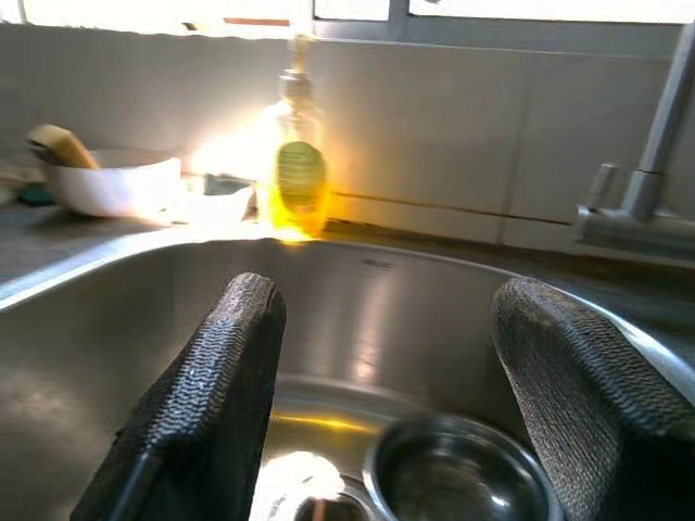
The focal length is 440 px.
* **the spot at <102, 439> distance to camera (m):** 0.369
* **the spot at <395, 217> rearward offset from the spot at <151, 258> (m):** 0.092
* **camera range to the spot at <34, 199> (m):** 0.490
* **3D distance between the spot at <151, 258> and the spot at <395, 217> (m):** 0.248
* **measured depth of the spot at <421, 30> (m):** 0.468
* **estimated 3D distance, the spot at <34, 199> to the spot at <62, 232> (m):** 0.120
